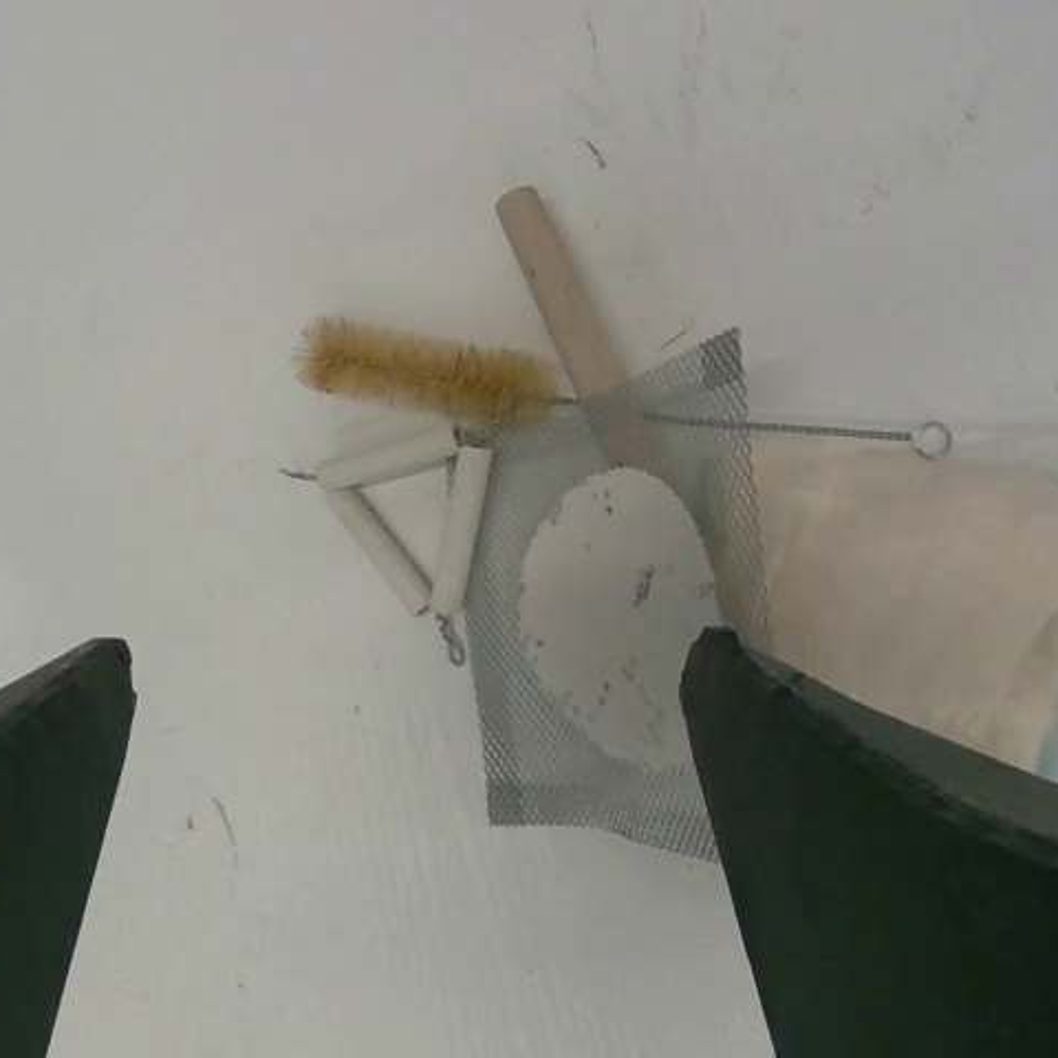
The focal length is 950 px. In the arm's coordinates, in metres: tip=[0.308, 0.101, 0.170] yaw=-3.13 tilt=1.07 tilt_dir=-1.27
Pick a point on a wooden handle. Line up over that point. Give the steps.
Wooden handle: pixel (598, 380)
Where the gripper would land: (633, 648)
Gap right in the picture ≈ -0.007 m
Gap up in the picture ≈ 0.076 m
Picture right, in the arm's axes = (cos(yaw), sin(yaw)) = (cos(-3.13), sin(-3.13)) = (-1.000, -0.012)
Picture up, in the arm's axes = (-sin(yaw), cos(yaw)) = (0.012, -1.000)
Move = gap right × picture right + gap up × picture up = -0.007 × (-1.000, -0.012) + 0.076 × (0.012, -1.000) = (0.008, -0.076) m
New position = tip + move = (0.308, 0.101) + (0.008, -0.076) = (0.316, 0.025) m
Distance to move = √(0.008² + (-0.076)²) = 0.076 m
Lined up to begin with (within 0.02 m)? 0.076 ≥ 0.02, so no
